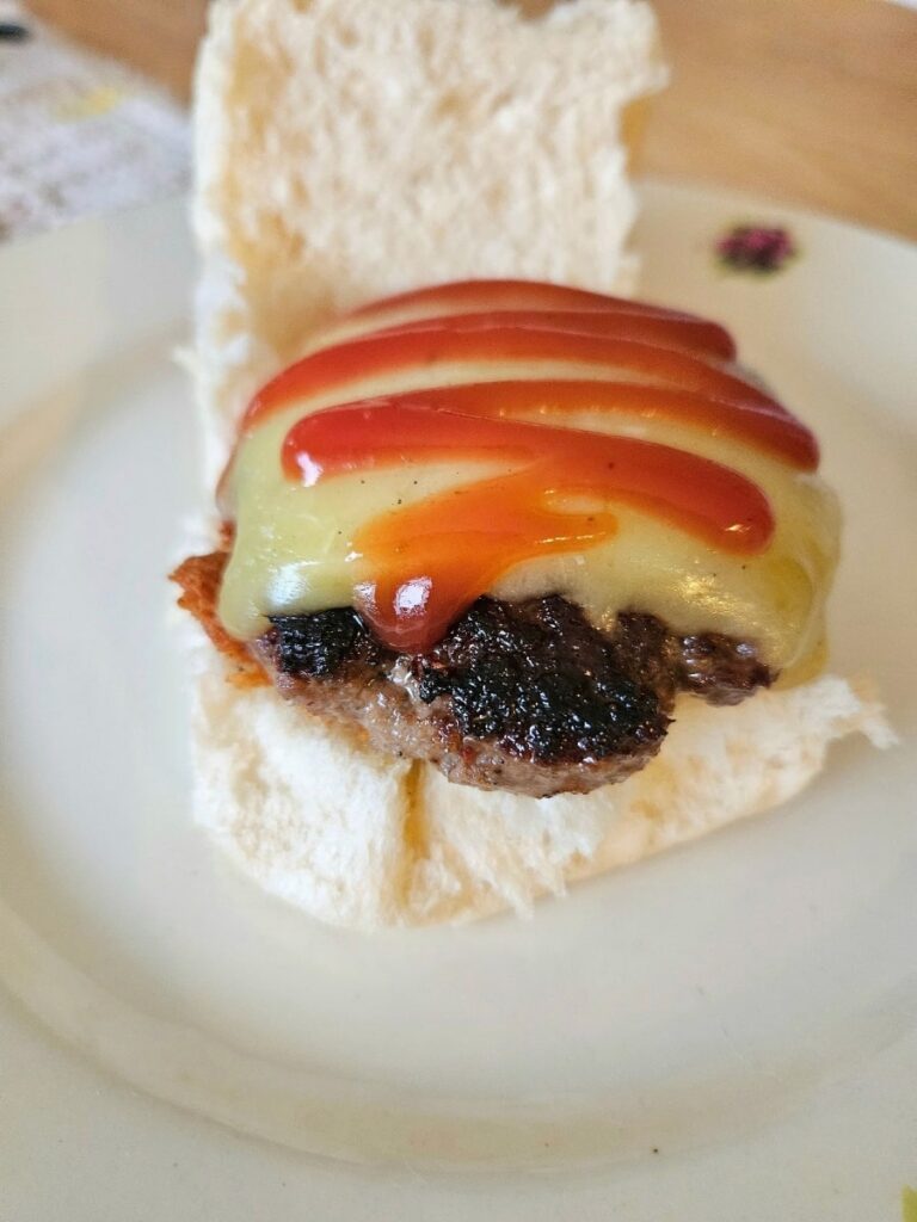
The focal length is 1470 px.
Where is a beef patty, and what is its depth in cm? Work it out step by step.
Position in the image: (491, 684)
Opposite edges: (216, 646), (764, 684)
Apparent size = sqrt((764 - 216)^2 + (684 - 646)^2) = 549 px
Physical size: about 7.5 cm
Distance = focal length * physical size / apparent size = 1470 * 7.5 / 549 = 20.1 cm
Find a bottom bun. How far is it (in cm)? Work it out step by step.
Position in the image: (473, 834)
Opposite edges: (199, 820), (888, 736)
Apparent size = sqrt((888 - 199)^2 + (820 - 736)^2) = 694 px
Physical size: about 10.4 cm
Distance = focal length * physical size / apparent size = 1470 * 10.4 / 694 = 22.0 cm
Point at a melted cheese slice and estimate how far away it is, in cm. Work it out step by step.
Position in the image: (596, 578)
Opposite edges: (223, 486), (835, 563)
Apparent size = sqrt((835 - 223)^2 + (563 - 486)^2) = 617 px
Physical size: about 8.8 cm
Distance = focal length * physical size / apparent size = 1470 * 8.8 / 617 = 21.0 cm
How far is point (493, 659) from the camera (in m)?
0.20
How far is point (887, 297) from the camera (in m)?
0.30
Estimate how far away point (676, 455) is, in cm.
20.7
